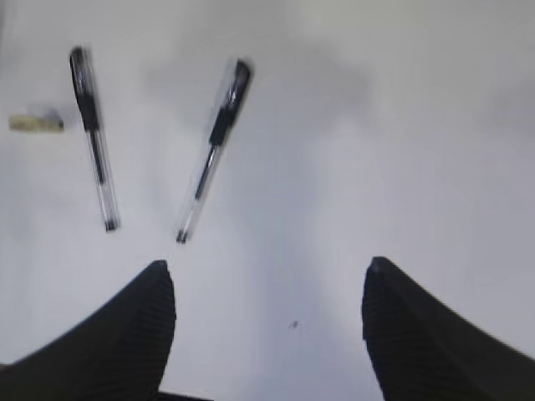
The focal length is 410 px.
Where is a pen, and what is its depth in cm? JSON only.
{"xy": [227, 114], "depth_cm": 30.3}
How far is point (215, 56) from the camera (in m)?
0.312
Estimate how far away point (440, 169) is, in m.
0.292
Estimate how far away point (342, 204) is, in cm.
30.2
